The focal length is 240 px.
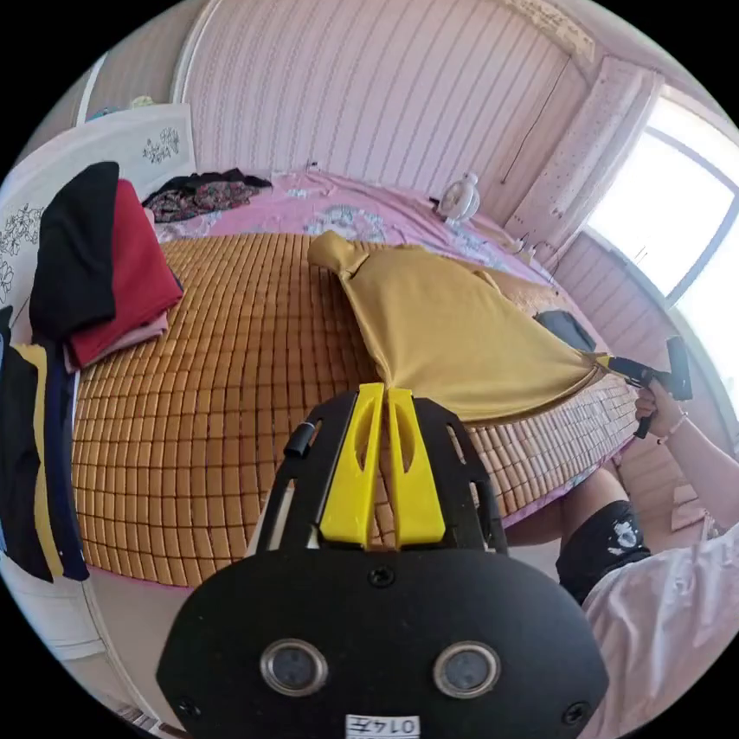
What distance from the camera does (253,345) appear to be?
527 millimetres

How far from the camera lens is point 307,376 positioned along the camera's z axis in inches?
19.95

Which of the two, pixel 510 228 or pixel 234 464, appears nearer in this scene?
pixel 234 464

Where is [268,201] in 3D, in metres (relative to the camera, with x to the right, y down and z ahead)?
(-0.565, -0.922, 1.106)

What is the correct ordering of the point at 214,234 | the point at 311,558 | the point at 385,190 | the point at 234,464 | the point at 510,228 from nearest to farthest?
the point at 311,558 → the point at 234,464 → the point at 214,234 → the point at 385,190 → the point at 510,228

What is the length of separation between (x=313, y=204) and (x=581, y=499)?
5.770 feet

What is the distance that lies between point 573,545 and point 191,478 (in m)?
0.918

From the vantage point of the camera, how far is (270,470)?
37.5 cm

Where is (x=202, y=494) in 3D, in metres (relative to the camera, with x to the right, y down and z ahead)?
(-0.287, 0.203, 0.323)

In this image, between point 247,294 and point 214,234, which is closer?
point 247,294

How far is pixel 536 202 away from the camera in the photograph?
1.938 m

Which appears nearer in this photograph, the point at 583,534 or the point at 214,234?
the point at 583,534

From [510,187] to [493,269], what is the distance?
1887mm

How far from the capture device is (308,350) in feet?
1.817

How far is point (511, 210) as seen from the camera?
87.69 inches

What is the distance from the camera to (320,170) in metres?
1.716

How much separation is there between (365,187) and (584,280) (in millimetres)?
2167

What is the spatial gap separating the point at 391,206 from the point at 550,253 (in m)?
1.668

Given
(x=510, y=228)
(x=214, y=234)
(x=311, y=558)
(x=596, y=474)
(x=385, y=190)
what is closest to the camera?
(x=311, y=558)

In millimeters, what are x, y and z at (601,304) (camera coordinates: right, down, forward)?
(2110, -650, 1557)

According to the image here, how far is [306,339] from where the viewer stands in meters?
0.570

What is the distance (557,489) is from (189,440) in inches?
34.07

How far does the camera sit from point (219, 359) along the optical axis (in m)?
0.482
